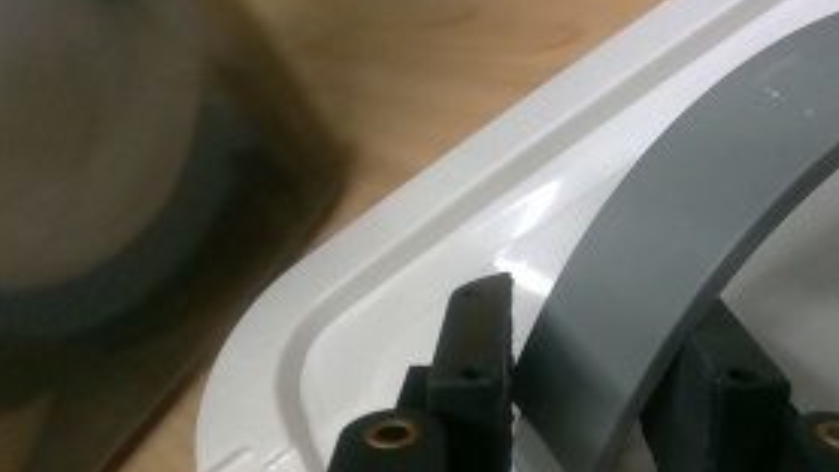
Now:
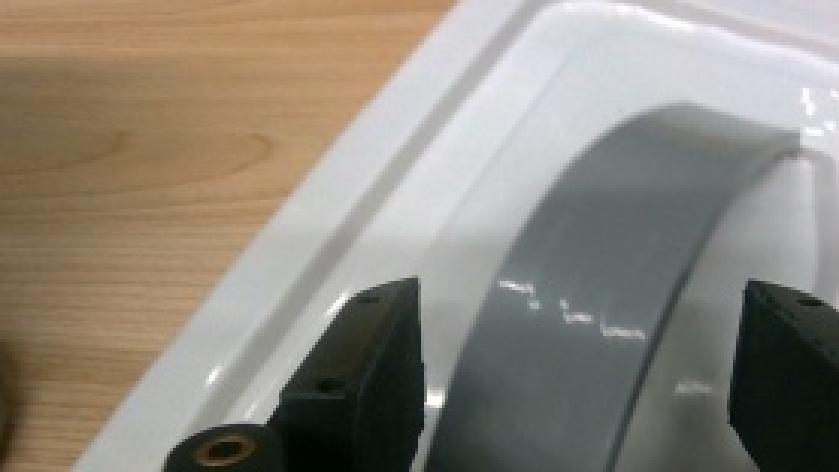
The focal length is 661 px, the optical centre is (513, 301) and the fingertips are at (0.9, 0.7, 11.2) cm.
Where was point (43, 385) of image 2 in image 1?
[364, 179]
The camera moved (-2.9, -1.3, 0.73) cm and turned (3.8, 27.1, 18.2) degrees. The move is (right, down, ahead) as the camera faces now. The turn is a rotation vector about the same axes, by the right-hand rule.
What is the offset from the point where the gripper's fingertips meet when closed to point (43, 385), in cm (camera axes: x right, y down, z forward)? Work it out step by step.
Match in image 1: (364, 179)
Lens distortion: small
Without the rotation = (364, 179) rotated by (-3.8, -27.1, -18.2) degrees = (-65, 322)
Disparity in x = -65 - 43 = -108 px
Pixels from centre = -65 - 513 = -578 px
Depth = (focal length · move right - pixels from centre · move ahead) / disparity = (661 · (-2.9) - (-578) · 0.73) / (-108) = (-1916.9 - (-421.94)) / (-108) = -1494.96 / (-108) = 13.8 cm
Right of the camera = (x - centre x) · depth / focal length = (43 - 513) · 13.8 / 661 = -9.8 cm
Down from the camera = (y - centre y) · depth / focal length = (385 - 301) · 13.8 / 661 = 1.8 cm
Offset = (right, down, depth) - fingertips = (-9.8, 1.8, 13.8) - (0.9, 0.7, 11.2) = (-10.7, 1.1, 2.6) cm
Would the fingertips close on that exact spot? no
